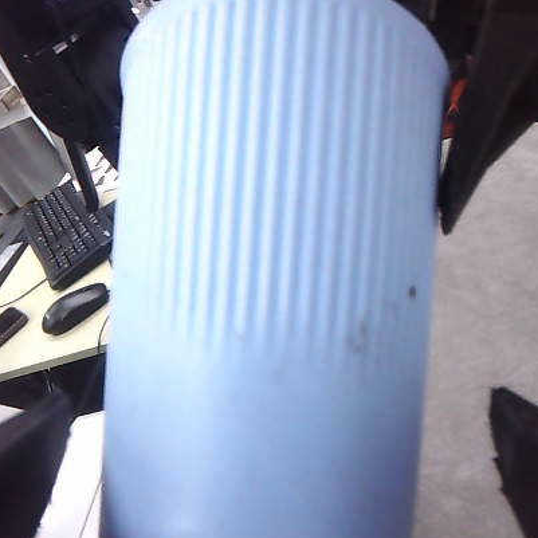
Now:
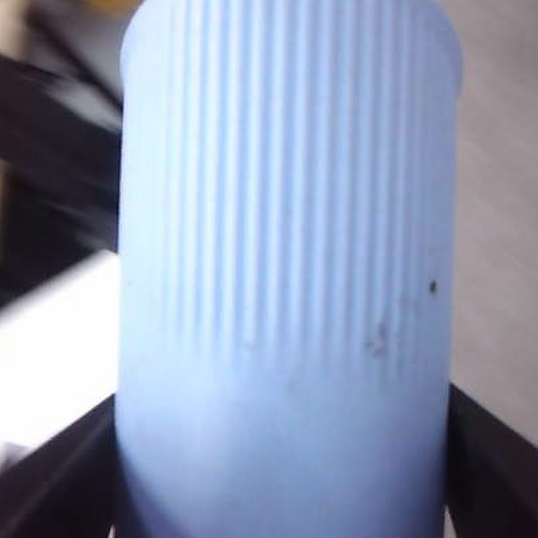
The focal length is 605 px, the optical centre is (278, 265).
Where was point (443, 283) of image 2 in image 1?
moved
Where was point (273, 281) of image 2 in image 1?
moved
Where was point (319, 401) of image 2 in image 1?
moved
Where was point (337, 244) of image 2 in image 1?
moved
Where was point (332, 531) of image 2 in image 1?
moved
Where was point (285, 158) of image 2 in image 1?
moved
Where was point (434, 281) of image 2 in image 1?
moved
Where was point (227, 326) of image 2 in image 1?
moved
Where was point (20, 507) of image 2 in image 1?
on the gripper
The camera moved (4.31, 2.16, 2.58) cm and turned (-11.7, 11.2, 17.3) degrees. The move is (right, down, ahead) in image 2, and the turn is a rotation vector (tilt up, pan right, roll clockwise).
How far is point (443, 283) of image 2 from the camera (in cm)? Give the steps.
Match in image 1: it moved, so can't triangulate
Depth: about 9.7 cm
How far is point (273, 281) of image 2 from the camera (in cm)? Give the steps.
Match in image 1: it moved, so can't triangulate
Depth: about 8.4 cm
